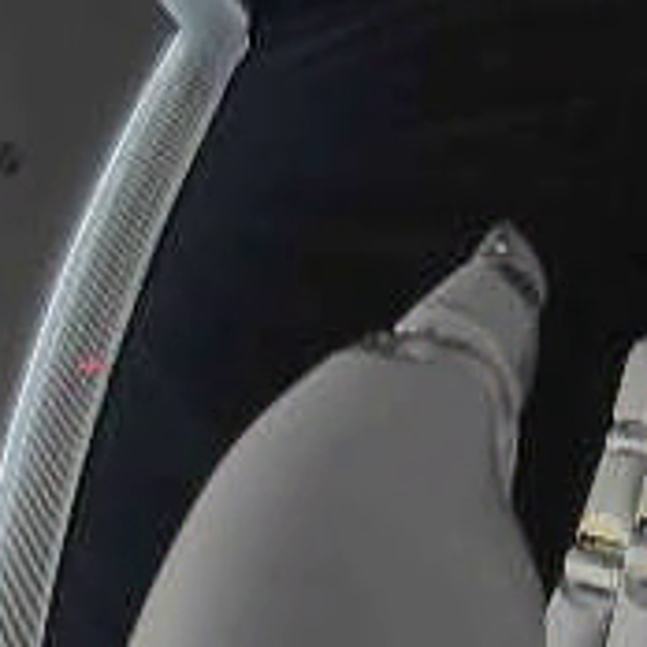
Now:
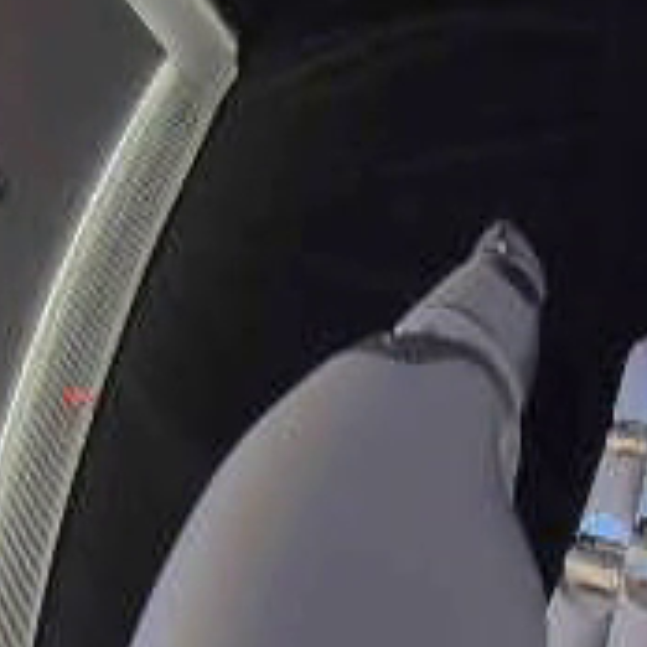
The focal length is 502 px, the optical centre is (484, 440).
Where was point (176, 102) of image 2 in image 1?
[186, 74]
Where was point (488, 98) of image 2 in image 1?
[499, 74]
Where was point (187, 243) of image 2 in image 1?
[199, 215]
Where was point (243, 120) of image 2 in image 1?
[254, 93]
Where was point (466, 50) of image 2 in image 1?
[477, 26]
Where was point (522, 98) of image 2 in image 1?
[532, 75]
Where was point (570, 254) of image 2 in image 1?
[579, 229]
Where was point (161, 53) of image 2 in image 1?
[172, 26]
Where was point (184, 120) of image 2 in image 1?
[193, 93]
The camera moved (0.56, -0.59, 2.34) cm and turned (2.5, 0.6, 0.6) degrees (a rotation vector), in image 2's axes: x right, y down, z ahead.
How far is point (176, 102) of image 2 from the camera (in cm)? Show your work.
Same point in image 1: (186, 74)
Lens distortion: too large to triangulate
Depth ≈ 128.8 cm
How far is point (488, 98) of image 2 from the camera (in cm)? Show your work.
Same point in image 1: (499, 74)
Lens distortion: too large to triangulate
Depth ≈ 88.6 cm
